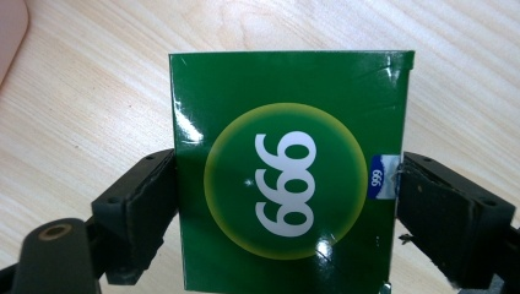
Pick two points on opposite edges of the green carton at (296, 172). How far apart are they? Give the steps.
True size: about 6.8 cm
Endpoints: (178, 172), (395, 172)
Apparent size = 395 - 178 = 217 px
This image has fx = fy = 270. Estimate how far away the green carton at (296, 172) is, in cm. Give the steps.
Distance = focal length * true size / apparent size = 270 * 6.8 / 217 = 8.5 cm
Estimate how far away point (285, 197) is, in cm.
8.4
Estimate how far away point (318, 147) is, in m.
0.081
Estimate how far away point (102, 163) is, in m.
0.169
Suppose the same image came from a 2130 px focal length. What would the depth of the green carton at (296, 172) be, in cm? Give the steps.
Distance = focal length * true size / apparent size = 2130 * 6.8 / 217 = 66.7 cm
